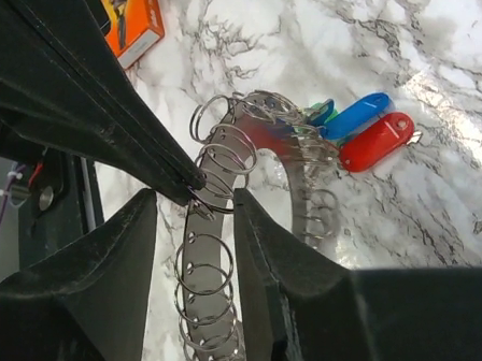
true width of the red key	2 centimeters
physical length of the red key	5 centimeters
